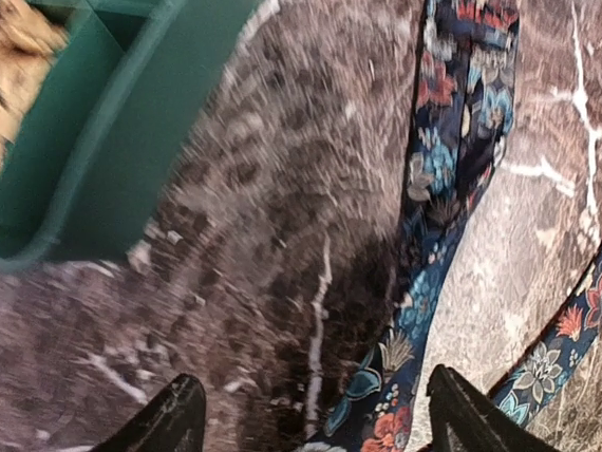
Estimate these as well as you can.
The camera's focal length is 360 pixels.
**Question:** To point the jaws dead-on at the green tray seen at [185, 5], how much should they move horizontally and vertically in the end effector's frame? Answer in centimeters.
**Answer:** 5.1 cm to the left, 10.6 cm up

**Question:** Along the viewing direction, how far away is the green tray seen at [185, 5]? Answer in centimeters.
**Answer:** 12.1 cm

